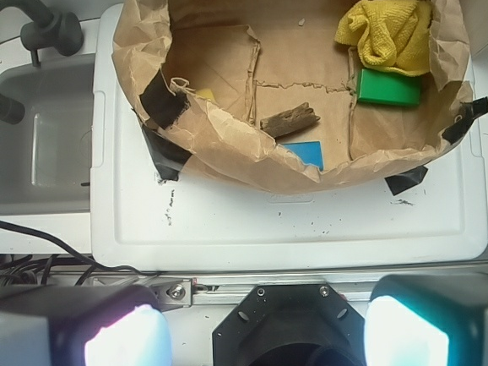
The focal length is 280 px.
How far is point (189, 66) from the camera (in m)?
0.29
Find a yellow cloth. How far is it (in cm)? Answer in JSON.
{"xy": [389, 30], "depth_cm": 23.0}
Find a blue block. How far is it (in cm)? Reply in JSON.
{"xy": [308, 150], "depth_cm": 27.6}
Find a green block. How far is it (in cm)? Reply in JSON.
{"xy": [389, 89], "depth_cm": 26.8}
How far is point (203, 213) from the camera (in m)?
0.28
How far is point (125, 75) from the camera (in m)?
0.18
